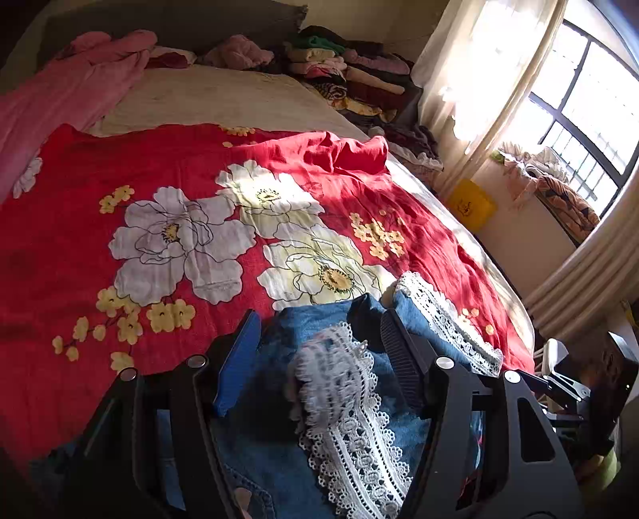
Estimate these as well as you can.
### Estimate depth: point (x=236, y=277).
228 millimetres

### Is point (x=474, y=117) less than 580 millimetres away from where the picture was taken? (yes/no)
No

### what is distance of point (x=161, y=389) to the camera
61 millimetres

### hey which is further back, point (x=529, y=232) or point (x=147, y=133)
Point (x=529, y=232)

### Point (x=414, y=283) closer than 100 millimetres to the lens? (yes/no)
No

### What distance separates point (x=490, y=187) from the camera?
1345 millimetres

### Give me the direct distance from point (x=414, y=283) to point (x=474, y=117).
1674 millimetres

